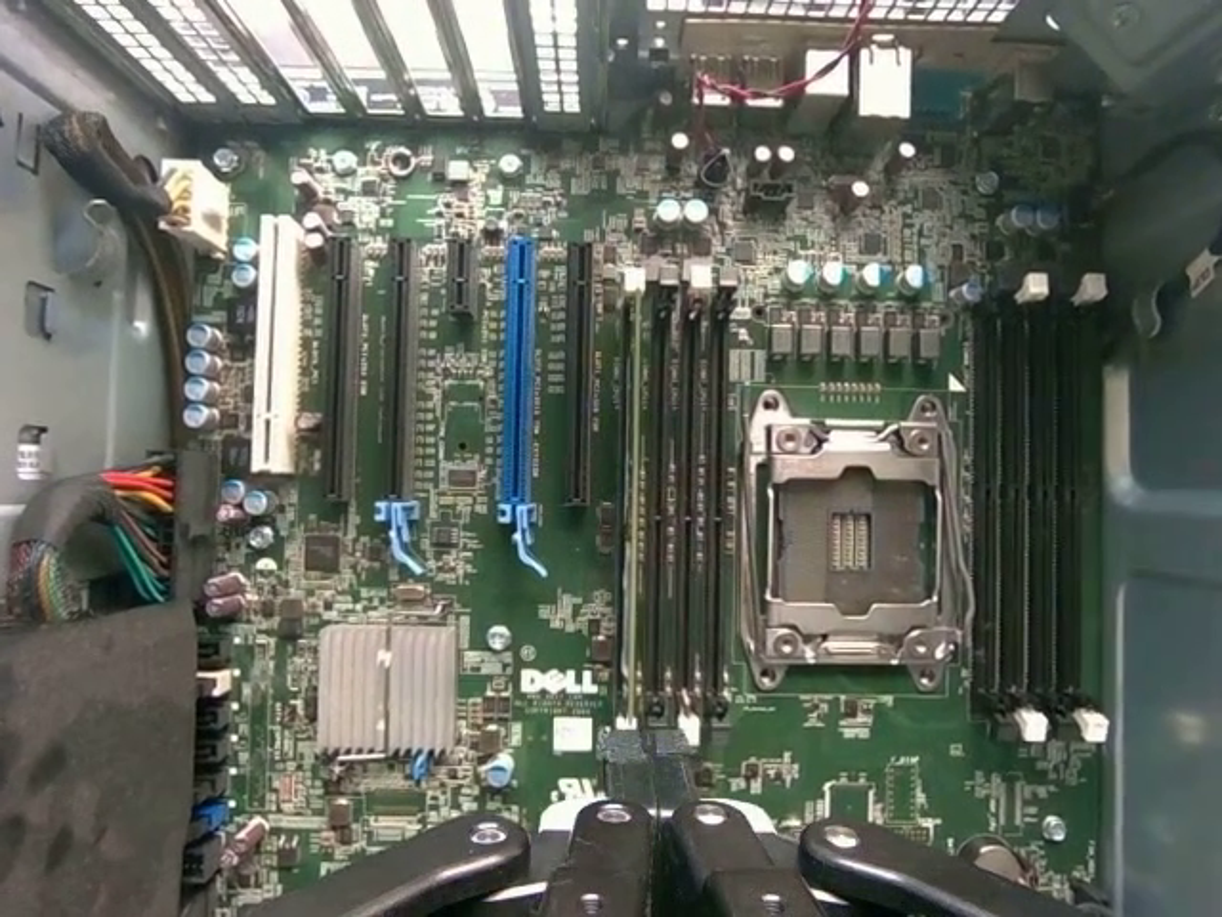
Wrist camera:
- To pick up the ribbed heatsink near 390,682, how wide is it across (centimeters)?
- 4.4 centimeters
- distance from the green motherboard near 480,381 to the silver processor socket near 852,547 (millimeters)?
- 142 millimeters
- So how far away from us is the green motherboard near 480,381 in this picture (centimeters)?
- 26.3 centimeters
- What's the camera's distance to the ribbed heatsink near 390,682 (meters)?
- 0.250 meters
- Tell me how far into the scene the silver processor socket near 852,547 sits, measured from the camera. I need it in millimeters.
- 263 millimeters
